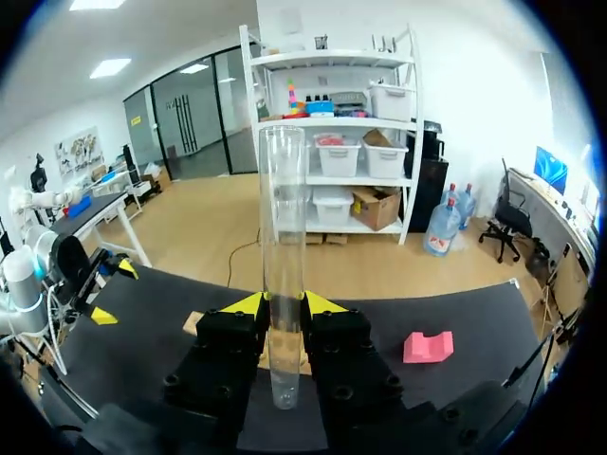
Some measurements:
**Along the viewing direction, how far away is the test tube in cm? Format: JSON**
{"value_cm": 9}

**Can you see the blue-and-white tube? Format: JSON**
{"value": false}

**How far off is the surface at (137, 116) from whoever took this picture in cm? Format: JSON**
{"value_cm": 314}

